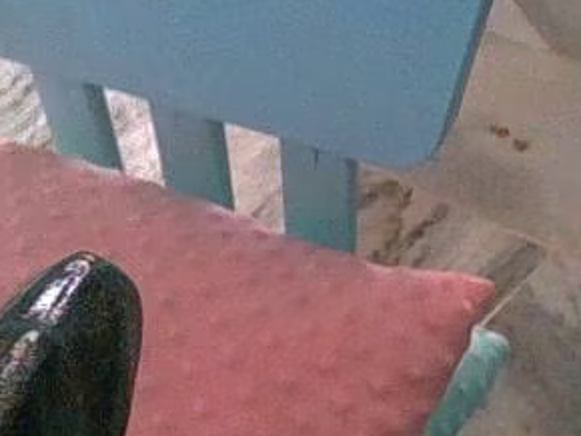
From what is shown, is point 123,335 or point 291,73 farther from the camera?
point 291,73

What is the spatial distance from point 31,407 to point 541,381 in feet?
2.73

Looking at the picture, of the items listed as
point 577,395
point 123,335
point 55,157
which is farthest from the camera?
point 577,395

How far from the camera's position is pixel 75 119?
1.733 ft

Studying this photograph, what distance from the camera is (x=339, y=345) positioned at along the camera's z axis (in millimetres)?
373

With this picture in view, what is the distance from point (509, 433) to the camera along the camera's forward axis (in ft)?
2.66

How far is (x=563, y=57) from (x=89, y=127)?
783 mm

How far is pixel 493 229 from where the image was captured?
37.50 inches

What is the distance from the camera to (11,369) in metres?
0.07

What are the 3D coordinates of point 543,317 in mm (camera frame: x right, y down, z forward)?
(280, 110, 879)

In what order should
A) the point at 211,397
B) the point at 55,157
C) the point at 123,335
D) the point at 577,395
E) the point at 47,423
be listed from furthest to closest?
the point at 577,395
the point at 55,157
the point at 211,397
the point at 123,335
the point at 47,423

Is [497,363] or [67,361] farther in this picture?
[497,363]

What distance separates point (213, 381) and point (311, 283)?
0.07 m

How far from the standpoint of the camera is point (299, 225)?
0.48 metres

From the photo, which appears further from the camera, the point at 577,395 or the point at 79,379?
the point at 577,395

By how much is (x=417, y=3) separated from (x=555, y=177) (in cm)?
70.7

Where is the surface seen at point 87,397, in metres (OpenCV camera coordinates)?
(-0.021, 0.019, 0.085)

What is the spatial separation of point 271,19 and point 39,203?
16.5 centimetres

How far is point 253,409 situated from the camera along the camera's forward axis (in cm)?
35.6

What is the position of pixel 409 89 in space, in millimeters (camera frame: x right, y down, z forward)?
(55, -58, 369)

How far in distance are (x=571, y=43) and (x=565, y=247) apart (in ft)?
1.14

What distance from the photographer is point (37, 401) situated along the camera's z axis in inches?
2.86

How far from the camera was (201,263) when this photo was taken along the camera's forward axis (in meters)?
0.41
